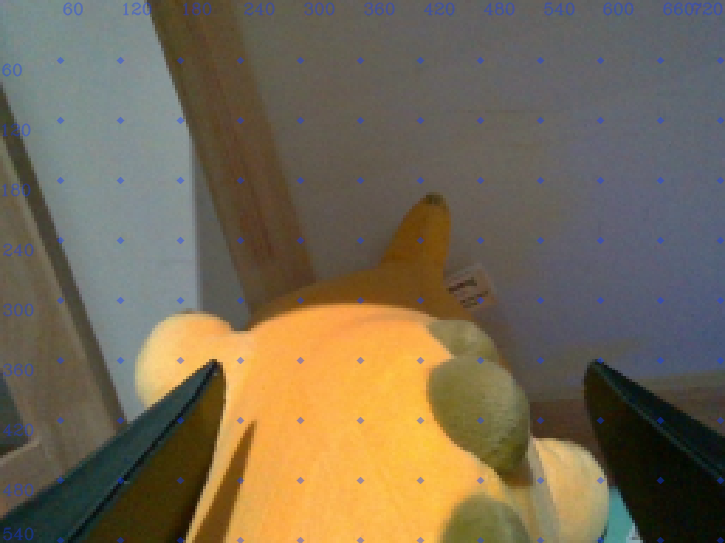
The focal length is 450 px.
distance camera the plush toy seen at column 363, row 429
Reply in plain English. The camera sees the plush toy seen at column 363, row 429 at a depth of 9.3 centimeters.
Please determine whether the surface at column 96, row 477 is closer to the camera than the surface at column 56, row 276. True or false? True
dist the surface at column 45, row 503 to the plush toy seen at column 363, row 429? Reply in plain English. Straight-line distance, the surface at column 45, row 503 to the plush toy seen at column 363, row 429: 5.4 centimeters.
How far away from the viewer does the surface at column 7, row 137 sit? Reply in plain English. The z-distance from the camera to the surface at column 7, row 137 is 48.5 centimeters.
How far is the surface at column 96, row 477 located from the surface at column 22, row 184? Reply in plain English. Going straight from the surface at column 96, row 477 to the surface at column 22, row 184 covers 55.1 centimeters.
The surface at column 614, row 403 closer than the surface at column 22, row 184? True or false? True
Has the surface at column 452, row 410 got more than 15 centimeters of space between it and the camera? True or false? False
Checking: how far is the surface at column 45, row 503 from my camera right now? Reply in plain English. From the viewpoint of this photo, the surface at column 45, row 503 is 6.3 centimeters away.
